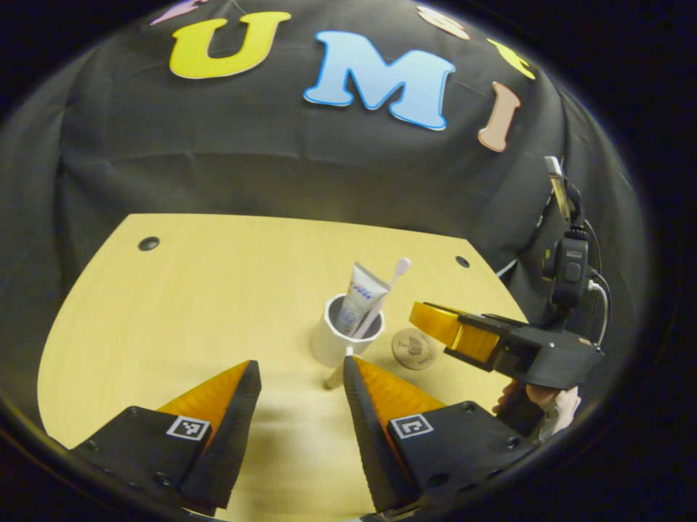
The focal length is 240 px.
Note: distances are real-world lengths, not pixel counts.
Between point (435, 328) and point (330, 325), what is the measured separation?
0.431 ft

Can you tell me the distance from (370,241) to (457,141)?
453 mm

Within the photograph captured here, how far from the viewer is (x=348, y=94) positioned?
0.43 metres

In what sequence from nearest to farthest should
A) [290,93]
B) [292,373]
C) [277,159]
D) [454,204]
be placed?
[292,373] < [290,93] < [277,159] < [454,204]

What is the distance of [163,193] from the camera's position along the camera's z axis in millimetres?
496

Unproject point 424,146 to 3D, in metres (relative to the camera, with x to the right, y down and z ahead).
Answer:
(0.229, -0.360, 0.557)

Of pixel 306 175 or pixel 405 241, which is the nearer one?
pixel 306 175

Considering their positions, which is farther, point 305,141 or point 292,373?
point 305,141

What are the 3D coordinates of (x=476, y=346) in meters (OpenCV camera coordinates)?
(0.120, 0.084, 0.175)

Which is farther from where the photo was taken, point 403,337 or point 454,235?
point 454,235

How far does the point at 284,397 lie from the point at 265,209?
541mm

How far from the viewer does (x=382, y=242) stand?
685 millimetres

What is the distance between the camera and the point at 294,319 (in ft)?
1.30

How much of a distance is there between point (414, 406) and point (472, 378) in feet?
1.40

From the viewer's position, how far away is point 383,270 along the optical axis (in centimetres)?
58.1

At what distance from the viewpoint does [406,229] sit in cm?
74.9

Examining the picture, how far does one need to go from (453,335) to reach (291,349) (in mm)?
256

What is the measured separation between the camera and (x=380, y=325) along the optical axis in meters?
0.30

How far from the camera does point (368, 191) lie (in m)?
0.63

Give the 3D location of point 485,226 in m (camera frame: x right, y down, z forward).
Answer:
(0.528, -0.148, 0.768)

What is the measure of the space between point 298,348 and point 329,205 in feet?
1.47

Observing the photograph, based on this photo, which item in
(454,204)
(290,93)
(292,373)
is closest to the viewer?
(292,373)

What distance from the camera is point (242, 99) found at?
391 mm
